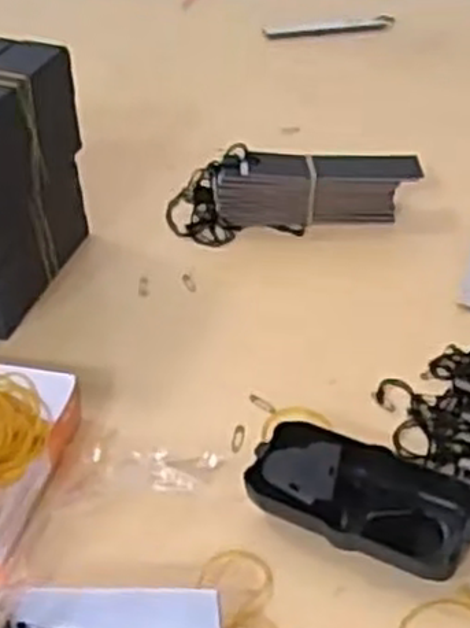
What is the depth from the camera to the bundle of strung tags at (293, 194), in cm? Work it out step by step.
Edge pixels: (166, 207), (423, 172)
Actual size parallel to the image plane: about 18.6 cm
Size in pixels = sqrt((423 - 166)^2 + (207 - 172)^2) = 259 px
Focal length: about 950 px
Distance = focal length * actual size / size in pixels = 950 * 18.6 / 259 = 68.2 cm
